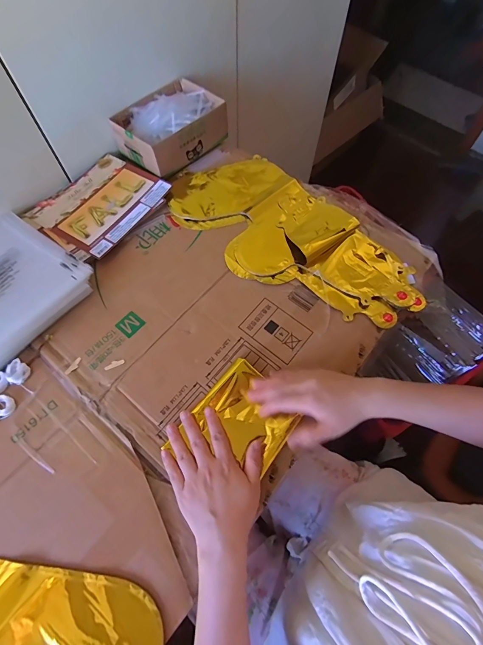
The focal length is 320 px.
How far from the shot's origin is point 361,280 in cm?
51.0

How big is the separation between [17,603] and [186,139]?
0.69 metres

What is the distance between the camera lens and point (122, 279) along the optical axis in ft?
1.67

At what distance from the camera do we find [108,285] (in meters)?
0.50

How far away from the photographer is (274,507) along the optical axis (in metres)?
0.52

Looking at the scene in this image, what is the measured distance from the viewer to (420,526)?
0.28 metres

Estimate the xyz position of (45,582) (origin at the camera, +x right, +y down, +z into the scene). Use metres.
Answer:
(-0.206, 0.272, 0.337)

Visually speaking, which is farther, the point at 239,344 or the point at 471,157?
the point at 471,157

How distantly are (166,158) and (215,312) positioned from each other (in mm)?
310

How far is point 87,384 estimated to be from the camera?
0.43 meters

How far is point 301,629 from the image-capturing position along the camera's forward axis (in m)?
0.31

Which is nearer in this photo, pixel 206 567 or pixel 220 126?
pixel 206 567

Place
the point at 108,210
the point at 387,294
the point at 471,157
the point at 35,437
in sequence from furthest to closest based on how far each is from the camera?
the point at 471,157 → the point at 108,210 → the point at 387,294 → the point at 35,437

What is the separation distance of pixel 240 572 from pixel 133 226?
0.50 meters

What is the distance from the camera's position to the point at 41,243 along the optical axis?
512 mm

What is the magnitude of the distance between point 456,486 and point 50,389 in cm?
83.9

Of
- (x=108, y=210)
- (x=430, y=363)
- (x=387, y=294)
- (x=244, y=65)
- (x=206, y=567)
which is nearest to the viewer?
(x=206, y=567)

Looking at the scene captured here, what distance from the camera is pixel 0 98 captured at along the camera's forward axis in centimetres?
50.7

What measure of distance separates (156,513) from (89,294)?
0.32 meters

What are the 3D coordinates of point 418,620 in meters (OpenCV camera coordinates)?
(0.122, 0.205, 0.222)

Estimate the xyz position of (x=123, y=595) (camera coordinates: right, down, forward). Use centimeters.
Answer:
(-12.3, 28.4, 33.5)

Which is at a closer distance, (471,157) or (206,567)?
(206,567)

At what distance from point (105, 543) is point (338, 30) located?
4.370 ft
